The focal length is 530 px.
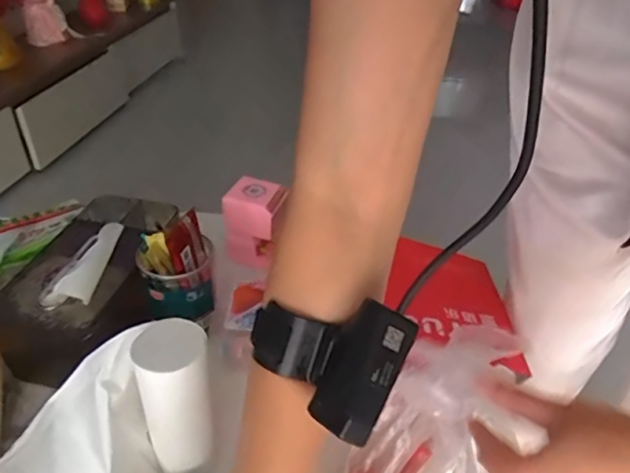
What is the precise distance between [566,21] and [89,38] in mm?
2033

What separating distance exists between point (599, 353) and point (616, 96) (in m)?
0.267

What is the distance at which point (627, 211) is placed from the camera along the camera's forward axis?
1.529 feet

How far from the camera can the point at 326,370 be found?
0.938ft

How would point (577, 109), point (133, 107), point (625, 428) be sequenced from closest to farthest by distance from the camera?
point (625, 428) < point (577, 109) < point (133, 107)

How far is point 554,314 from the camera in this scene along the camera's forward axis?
51.6cm

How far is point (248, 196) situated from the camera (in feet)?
2.340

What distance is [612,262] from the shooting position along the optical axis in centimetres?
48.8

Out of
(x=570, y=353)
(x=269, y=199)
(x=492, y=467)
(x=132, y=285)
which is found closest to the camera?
(x=492, y=467)

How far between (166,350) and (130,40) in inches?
83.83

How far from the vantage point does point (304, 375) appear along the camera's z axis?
0.298 meters

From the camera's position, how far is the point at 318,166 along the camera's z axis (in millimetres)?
295

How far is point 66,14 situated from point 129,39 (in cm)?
27.5

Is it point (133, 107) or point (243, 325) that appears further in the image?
point (133, 107)

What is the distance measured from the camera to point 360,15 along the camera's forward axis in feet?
0.805

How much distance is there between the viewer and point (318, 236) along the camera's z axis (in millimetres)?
302

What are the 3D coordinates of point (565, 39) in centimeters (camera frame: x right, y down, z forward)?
(20.6, -16.2, 43.4)

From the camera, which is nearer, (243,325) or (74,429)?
(74,429)

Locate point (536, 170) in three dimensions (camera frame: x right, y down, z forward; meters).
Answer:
(0.205, -0.061, 0.488)

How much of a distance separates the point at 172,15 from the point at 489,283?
2.447 m

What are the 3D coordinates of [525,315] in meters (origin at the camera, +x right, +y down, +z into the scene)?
(0.209, 0.078, 0.523)

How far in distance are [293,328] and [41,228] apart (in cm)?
55.6

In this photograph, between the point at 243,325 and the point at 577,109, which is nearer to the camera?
the point at 577,109
